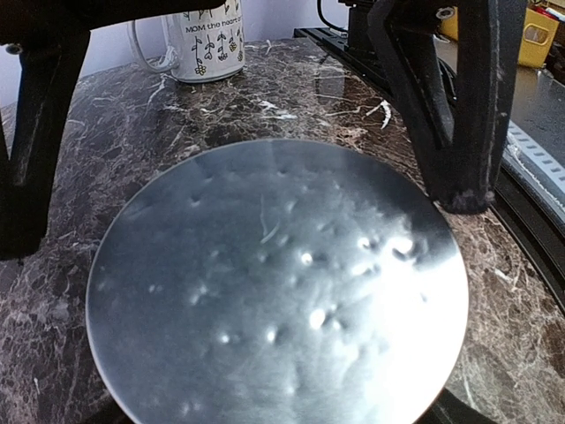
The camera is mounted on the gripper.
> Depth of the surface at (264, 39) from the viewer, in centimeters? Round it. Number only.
49
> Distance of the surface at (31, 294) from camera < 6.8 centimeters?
No.
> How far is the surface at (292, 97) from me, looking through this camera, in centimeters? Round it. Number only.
26
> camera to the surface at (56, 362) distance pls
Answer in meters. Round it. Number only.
0.10
